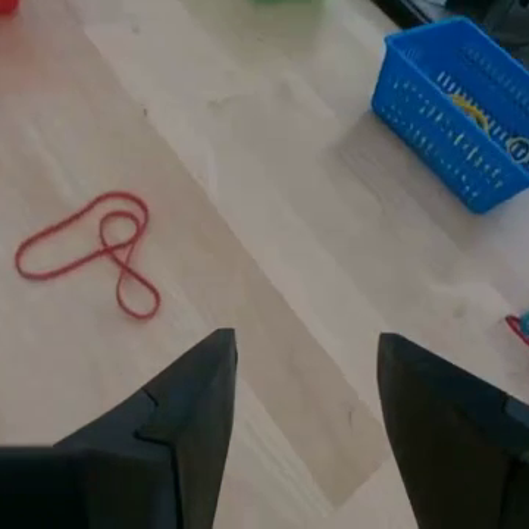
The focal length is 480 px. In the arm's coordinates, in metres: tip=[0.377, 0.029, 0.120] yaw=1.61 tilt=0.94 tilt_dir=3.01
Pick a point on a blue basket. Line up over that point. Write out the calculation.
Blue basket: pixel (459, 109)
Spot straight below the gripper: (224, 455)
Error right in the image ≈ 0.140 m
Error up in the image ≈ 0.219 m
Image right, in the arm's axes = (cos(yaw), sin(yaw)) = (cos(1.61), sin(1.61)) = (-0.039, 0.999)
Image up, in the arm's axes = (-sin(yaw), cos(yaw)) = (-0.999, -0.039)
Move = error right × image right + error up × image up = 0.140 × (-0.039, 0.999) + 0.219 × (-0.999, -0.039) = (-0.224, 0.131) m
New position = tip + move = (0.377, 0.029) + (-0.224, 0.131) = (0.153, 0.160) m
Distance to move = √((-0.224)² + 0.131²) = 0.259 m
Lined up before the move (within 0.02 m)? 0.259 ≥ 0.02, so no
